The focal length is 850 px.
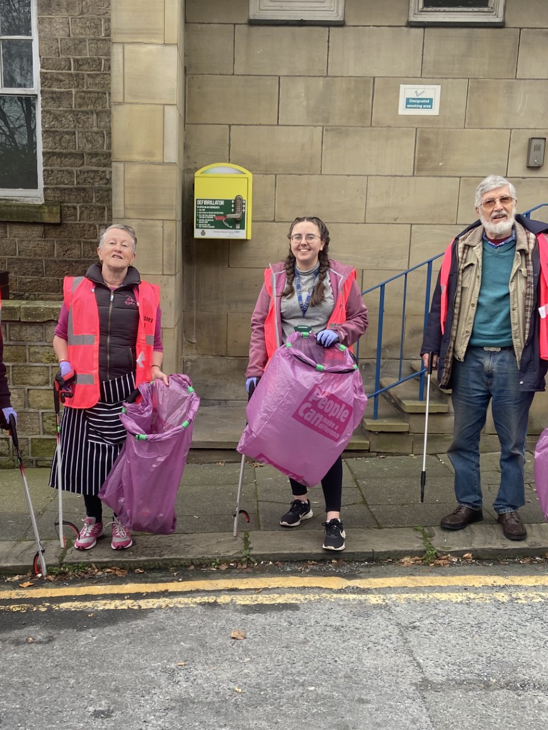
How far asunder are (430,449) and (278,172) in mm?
2982

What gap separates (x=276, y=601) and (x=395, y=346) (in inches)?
173

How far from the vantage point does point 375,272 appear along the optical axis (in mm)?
8033

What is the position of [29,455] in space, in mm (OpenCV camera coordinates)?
(-1765, 658, 6051)

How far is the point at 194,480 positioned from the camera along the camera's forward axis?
5844mm

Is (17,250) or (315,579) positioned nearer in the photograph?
(315,579)

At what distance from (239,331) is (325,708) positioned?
5207mm

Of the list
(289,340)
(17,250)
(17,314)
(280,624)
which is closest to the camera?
(280,624)

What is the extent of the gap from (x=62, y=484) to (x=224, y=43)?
4.84 metres

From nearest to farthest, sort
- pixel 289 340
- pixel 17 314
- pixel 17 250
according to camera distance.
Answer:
pixel 289 340 → pixel 17 314 → pixel 17 250

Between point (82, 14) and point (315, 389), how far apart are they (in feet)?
14.4

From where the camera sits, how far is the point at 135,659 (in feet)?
11.3

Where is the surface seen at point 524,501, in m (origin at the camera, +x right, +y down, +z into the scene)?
(1.43, 0.79, 4.97)

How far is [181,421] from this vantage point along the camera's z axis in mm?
4337

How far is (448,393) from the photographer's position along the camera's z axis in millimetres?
5980

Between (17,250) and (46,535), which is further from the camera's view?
(17,250)

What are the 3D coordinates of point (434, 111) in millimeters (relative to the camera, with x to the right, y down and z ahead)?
(1430, -2273, 7889)

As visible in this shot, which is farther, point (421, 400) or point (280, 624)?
point (421, 400)

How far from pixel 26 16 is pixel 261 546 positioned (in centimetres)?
523

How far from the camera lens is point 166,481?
14.2 ft

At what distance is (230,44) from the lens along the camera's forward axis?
7703 millimetres

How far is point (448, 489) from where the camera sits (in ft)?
18.6

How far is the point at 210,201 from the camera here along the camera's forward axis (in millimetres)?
7459
